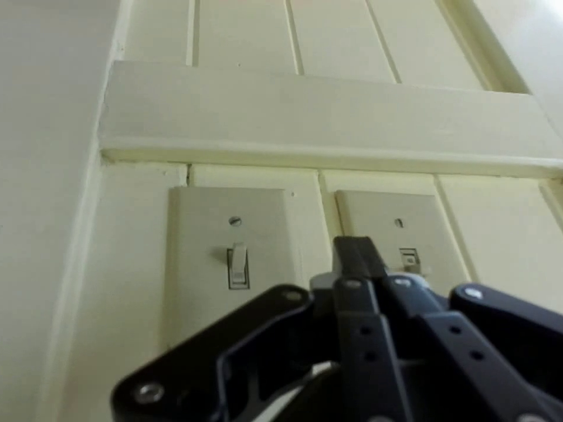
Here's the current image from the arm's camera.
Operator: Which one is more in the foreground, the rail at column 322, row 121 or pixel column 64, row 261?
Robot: pixel column 64, row 261
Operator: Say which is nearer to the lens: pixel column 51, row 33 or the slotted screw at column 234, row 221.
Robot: the slotted screw at column 234, row 221
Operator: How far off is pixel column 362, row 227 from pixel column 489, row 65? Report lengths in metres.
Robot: approximately 0.24 m
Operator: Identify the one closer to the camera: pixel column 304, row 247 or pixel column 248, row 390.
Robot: pixel column 248, row 390
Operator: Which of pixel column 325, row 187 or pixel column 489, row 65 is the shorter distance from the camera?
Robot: pixel column 325, row 187
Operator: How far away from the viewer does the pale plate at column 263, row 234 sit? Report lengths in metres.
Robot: approximately 0.23 m
